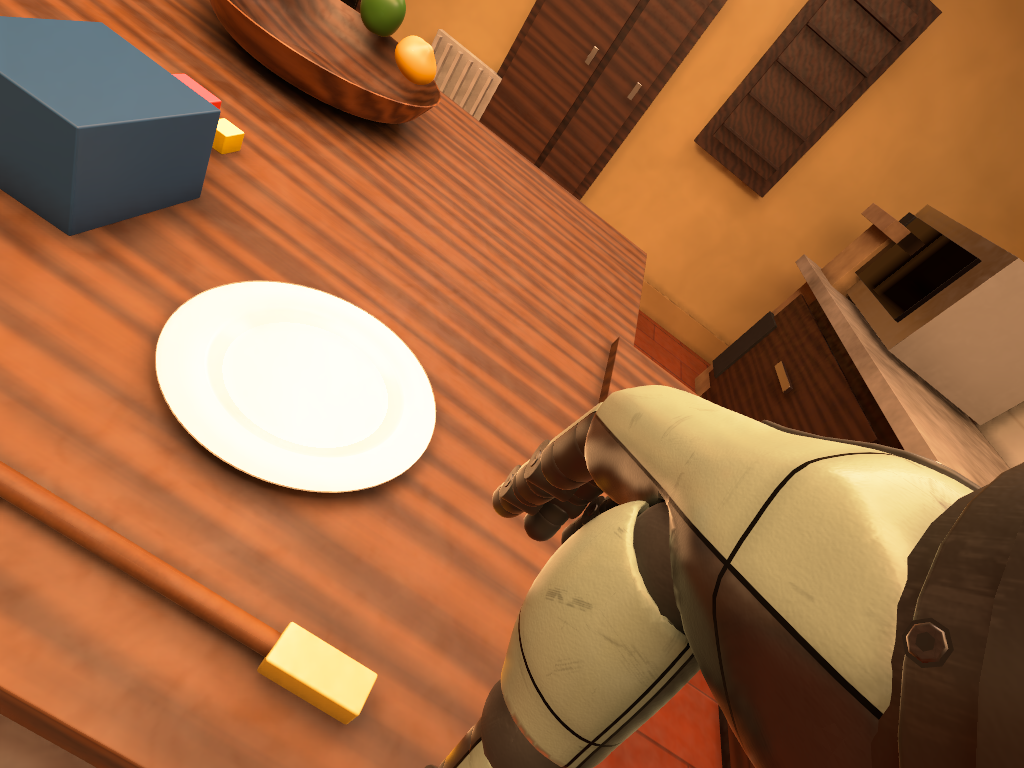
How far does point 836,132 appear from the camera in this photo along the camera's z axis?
2869mm

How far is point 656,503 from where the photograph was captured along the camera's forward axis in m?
0.097

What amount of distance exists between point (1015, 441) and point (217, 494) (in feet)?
9.047

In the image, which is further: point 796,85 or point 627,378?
point 796,85

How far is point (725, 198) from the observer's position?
125.13 inches

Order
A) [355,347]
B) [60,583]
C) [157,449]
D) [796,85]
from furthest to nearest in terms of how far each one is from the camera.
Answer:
[796,85] > [355,347] > [157,449] > [60,583]

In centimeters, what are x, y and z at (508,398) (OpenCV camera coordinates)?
(-0.5, 1.9, 68.3)

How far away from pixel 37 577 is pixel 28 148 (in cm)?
35.6

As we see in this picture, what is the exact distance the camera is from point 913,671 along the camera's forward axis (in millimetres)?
44

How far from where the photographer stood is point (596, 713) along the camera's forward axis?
8.6 cm

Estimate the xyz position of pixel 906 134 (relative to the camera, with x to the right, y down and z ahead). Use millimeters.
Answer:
(2107, -1332, 2796)

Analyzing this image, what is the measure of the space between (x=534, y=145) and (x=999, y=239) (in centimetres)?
268.0

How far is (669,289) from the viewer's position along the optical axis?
3.552m

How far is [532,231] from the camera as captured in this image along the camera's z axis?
1115mm

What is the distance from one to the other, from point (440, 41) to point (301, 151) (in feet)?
9.040

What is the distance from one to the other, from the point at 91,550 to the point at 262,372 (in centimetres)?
20.2

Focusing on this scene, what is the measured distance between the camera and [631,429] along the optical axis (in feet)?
0.368

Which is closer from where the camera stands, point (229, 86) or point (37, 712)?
point (37, 712)

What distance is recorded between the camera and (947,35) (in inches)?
100.70

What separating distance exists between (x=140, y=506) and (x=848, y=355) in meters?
2.486

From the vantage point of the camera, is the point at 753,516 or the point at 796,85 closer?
the point at 753,516

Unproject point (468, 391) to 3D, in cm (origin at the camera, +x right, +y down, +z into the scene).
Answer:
(-5.4, 0.9, 64.7)

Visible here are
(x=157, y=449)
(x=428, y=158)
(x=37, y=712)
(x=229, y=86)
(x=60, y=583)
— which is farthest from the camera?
(x=428, y=158)
